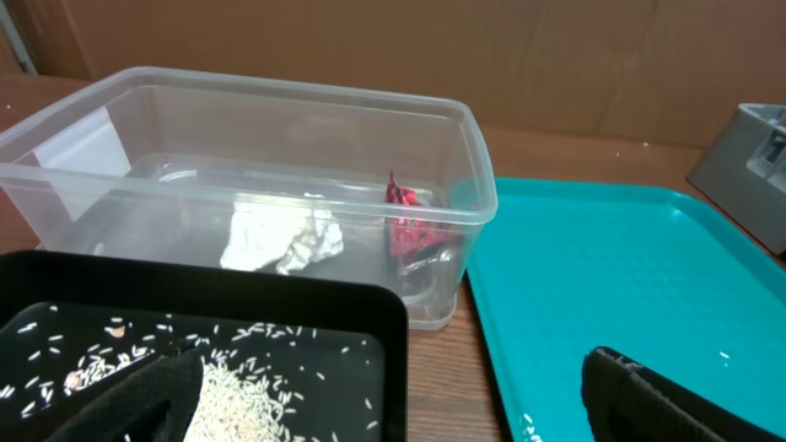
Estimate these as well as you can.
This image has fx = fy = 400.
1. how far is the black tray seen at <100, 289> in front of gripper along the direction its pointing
Still 5.8in.
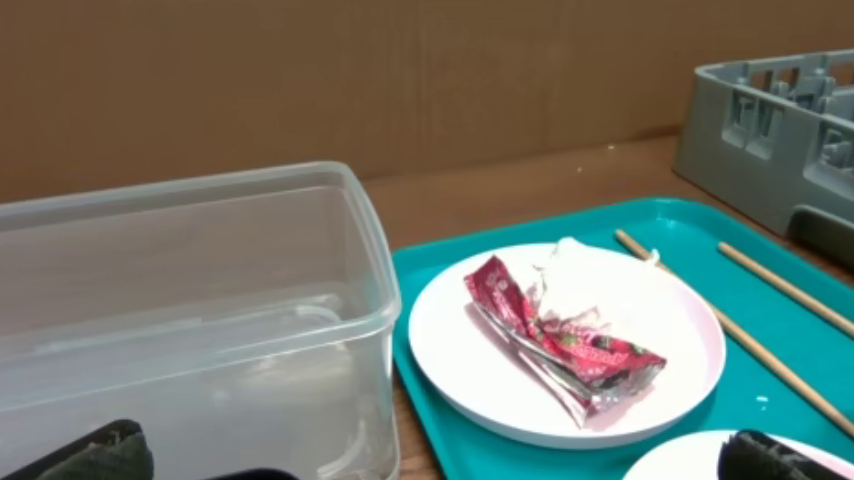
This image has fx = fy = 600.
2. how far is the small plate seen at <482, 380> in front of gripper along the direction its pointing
Still 8.1in.
